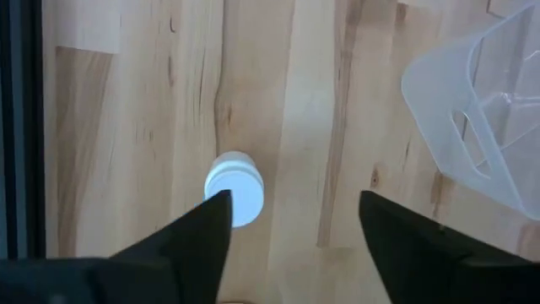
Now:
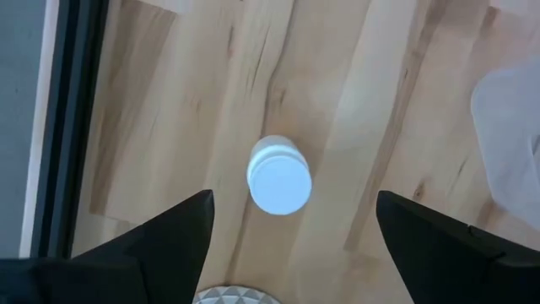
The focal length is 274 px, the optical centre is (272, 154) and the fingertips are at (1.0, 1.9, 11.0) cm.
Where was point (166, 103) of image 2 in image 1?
[118, 140]
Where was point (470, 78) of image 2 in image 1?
[396, 70]
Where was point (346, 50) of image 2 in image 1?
[280, 60]
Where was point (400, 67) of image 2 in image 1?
[333, 68]
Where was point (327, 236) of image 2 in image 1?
[299, 237]
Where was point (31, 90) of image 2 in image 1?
out of view
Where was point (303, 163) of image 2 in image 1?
[254, 174]
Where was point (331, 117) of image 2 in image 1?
[279, 124]
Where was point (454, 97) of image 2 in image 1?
[386, 88]
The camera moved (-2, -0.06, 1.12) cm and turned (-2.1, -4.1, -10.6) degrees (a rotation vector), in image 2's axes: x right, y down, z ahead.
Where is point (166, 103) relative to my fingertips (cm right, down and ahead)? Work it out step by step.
Same point in image 1: (118, 140)
Lens distortion: small
With the camera's turn undone = (118, 140) rotated by (2.1, 4.1, 10.6) degrees = (148, 105)
Shift in x = 148 - 166 = -18 px
Pixels from centre = 148 - 272 = -124 px
Depth = (focal length · move right - pixels from centre · move ahead) / shift = (274 · (-2) - (-124) · 1.12) / (-18) = (-548 - (-138.88)) / (-18) = -409.12 / (-18) = 22.7 cm
Right of the camera = (x - centre x) · depth / focal length = (166 - 272) · 22.7 / 274 = -8.8 cm
Down from the camera = (y - centre y) · depth / focal length = (103 - 154) · 22.7 / 274 = -4.2 cm
From the fingertips = (right, down, depth) - fingertips = (-8.8, -4.2, 22.7) - (1.0, 1.9, 11.0) = (-9.8, -6.1, 11.7) cm
Between the fingers? no
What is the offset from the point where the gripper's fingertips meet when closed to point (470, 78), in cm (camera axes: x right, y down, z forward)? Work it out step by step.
Same point in image 1: (396, 70)
Lens distortion: small
With the camera's turn undone = (396, 70) rotated by (2.1, 4.1, 10.6) degrees = (437, 83)
Shift in x = 437 - 470 = -33 px
Pixels from centre = 437 - 272 = 165 px
Depth = (focal length · move right - pixels from centre · move ahead) / shift = (274 · (-2) - 165 · 1.12) / (-33) = (-548 - 184.8) / (-33) = -732.8 / (-33) = 22.2 cm
Right of the camera ≈ 16.3 cm
Down from the camera ≈ -6.3 cm
From the fingertips = (right, down, depth) - fingertips = (16.3, -6.3, 22.2) - (1.0, 1.9, 11.0) = (15.3, -8.2, 11.2) cm
Between the fingers? no
